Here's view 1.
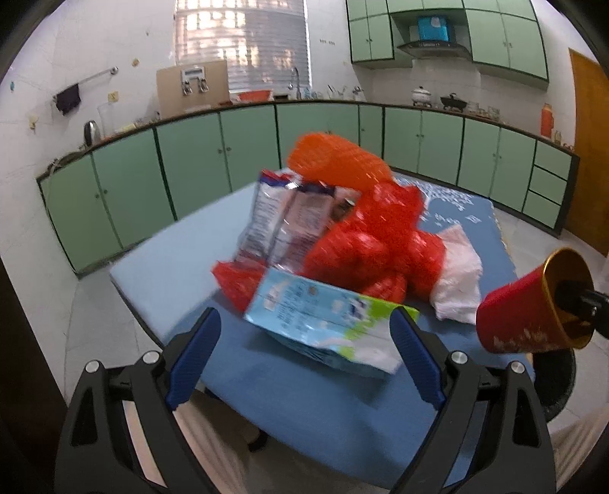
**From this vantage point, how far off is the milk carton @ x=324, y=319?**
16.2 centimeters

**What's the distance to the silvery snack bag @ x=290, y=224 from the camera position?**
22.4 centimeters

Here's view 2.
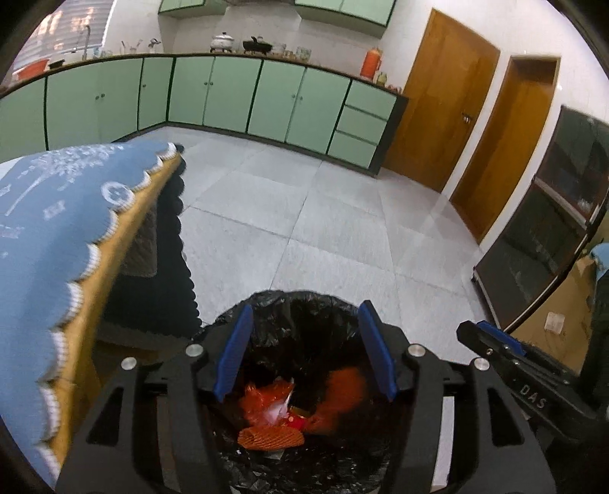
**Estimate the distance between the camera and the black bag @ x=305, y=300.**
38.0 centimeters

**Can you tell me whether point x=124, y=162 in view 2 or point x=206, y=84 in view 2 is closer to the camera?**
point x=124, y=162 in view 2

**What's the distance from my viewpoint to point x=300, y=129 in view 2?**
177.0 centimeters

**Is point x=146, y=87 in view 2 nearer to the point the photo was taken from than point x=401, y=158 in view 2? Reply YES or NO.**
YES

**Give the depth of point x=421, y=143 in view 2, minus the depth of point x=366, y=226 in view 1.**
191.5 centimeters

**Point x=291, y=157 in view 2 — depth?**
175.8 centimeters

